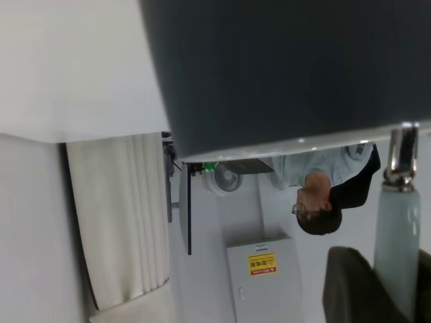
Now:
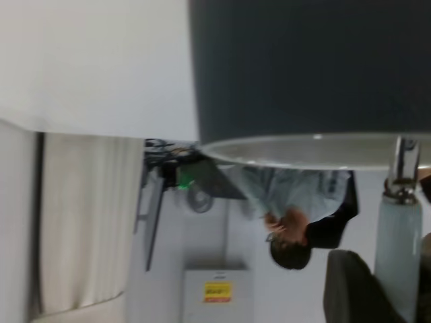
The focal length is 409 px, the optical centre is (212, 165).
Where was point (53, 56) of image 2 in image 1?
[55, 74]
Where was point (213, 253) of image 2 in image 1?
[251, 227]
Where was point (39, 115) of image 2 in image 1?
[56, 129]
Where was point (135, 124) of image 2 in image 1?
[146, 120]
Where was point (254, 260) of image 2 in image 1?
[292, 227]
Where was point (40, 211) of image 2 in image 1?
[76, 217]
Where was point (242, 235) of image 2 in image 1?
[276, 205]
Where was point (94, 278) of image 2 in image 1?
[139, 271]
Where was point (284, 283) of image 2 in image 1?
[326, 245]
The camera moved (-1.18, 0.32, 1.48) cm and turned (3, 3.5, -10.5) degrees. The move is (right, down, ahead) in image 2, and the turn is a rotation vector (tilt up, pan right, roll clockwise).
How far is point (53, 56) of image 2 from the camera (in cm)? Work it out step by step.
Same point in image 1: (55, 74)
Lens distortion: small
Corrected for the turn = (55, 74) rotated by (-3, -3.5, 10.5) degrees = (46, 65)
Parallax in y = 65 - 56 = 9 px, too small to triangulate
Depth: about 29.6 cm
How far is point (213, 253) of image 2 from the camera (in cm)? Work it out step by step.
Same point in image 1: (251, 227)
Lens distortion: small
Corrected for the turn = (251, 227) rotated by (-3, -3.5, 10.5) degrees = (212, 253)
Parallax in x = 212 - 213 = -1 px, too small to triangulate
Depth: about 358.5 cm
